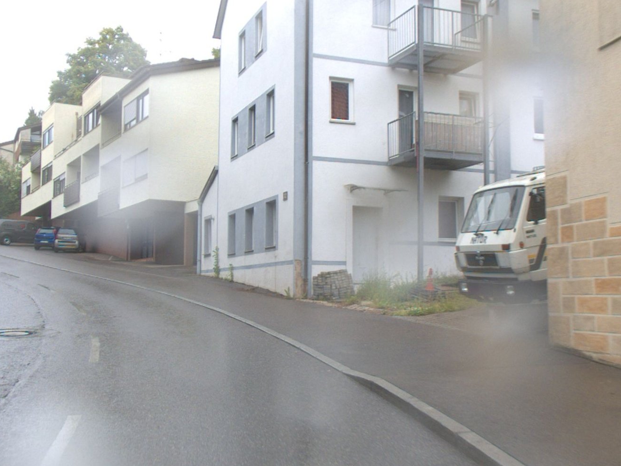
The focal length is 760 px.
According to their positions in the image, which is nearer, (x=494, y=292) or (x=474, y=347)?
(x=474, y=347)

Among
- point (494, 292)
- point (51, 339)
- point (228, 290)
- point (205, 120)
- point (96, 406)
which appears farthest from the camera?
point (205, 120)

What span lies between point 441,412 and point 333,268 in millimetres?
12784

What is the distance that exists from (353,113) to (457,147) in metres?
2.86

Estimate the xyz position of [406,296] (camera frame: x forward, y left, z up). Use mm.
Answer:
(17905, -2243, -1412)

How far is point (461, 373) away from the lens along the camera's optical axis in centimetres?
884

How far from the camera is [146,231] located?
140 feet

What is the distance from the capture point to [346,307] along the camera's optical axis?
55.7 ft

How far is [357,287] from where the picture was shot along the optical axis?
19884 mm

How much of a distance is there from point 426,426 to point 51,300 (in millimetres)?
14561

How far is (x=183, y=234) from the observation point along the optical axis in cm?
3928

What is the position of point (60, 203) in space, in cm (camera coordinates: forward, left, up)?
(5087, 1677, 187)

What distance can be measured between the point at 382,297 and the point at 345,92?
20.0 feet

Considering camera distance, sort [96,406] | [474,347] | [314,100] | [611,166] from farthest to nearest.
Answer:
[314,100], [474,347], [611,166], [96,406]

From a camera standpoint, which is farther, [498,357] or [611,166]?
[498,357]

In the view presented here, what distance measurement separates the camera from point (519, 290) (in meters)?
12.2

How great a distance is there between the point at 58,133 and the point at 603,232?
49811 mm

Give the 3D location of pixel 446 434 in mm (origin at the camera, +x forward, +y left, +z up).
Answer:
(6095, -1083, -1530)

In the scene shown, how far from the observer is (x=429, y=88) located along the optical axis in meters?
20.9

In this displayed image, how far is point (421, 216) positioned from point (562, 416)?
39.8 ft

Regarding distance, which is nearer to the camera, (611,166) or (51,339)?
(611,166)

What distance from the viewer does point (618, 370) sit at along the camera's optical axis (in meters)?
8.67

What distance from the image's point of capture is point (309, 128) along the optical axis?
19.4 metres
